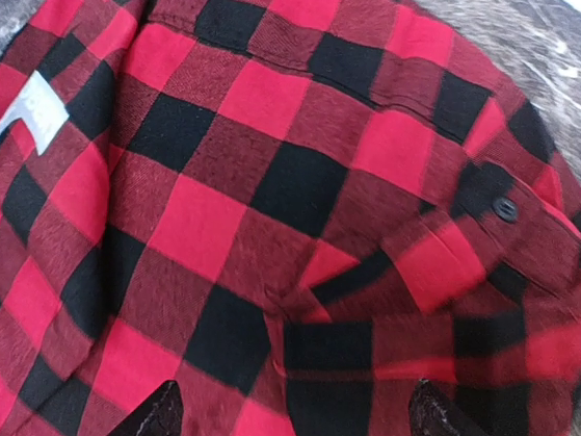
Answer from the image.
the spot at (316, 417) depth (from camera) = 13.8 cm
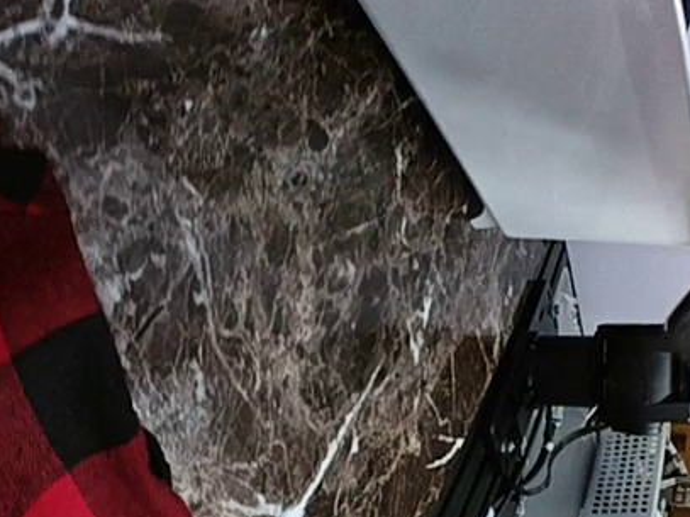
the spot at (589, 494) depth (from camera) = 69.9 cm
